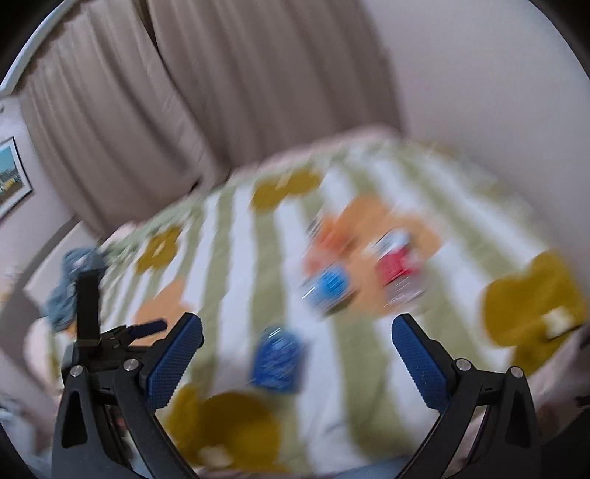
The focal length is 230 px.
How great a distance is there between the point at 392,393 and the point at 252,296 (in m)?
0.296

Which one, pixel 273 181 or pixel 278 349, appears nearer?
pixel 278 349

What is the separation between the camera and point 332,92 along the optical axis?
0.869m

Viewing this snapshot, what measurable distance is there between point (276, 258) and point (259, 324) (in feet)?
0.501

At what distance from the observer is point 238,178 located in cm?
81.1

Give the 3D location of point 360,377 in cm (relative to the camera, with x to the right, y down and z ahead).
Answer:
(8.0, 15.6, 23.7)

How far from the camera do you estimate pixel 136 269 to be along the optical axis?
71.3 cm

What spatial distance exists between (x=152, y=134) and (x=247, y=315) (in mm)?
965

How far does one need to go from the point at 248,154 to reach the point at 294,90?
394 mm

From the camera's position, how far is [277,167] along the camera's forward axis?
777 mm

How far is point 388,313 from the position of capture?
282 millimetres

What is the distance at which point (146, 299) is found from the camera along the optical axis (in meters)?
0.557

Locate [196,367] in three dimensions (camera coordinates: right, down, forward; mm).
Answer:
(-175, 208, 332)

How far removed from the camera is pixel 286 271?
42.9 cm

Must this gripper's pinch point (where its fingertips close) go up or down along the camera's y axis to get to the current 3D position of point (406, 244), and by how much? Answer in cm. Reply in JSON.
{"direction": "up", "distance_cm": 4.4}

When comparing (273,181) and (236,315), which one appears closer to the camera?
(236,315)

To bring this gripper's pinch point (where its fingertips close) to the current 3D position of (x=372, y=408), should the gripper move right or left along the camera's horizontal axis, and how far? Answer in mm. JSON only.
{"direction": "right", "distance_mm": 88}

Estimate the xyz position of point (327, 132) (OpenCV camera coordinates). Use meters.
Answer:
(0.158, -0.577, 1.002)

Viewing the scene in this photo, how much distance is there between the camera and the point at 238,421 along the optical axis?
0.242 metres

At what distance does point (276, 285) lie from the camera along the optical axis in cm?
41.4

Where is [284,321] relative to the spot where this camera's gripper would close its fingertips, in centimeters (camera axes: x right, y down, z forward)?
(-1.9, 7.7, 21.9)

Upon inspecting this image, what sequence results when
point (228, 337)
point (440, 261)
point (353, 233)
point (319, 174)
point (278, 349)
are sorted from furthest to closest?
1. point (319, 174)
2. point (353, 233)
3. point (228, 337)
4. point (440, 261)
5. point (278, 349)

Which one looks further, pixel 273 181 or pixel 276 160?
pixel 276 160

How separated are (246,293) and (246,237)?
0.184 meters

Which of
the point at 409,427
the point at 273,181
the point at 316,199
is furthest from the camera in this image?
the point at 273,181

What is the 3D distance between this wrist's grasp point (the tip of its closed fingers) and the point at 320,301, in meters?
0.183

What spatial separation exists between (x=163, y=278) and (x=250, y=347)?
43.1 centimetres
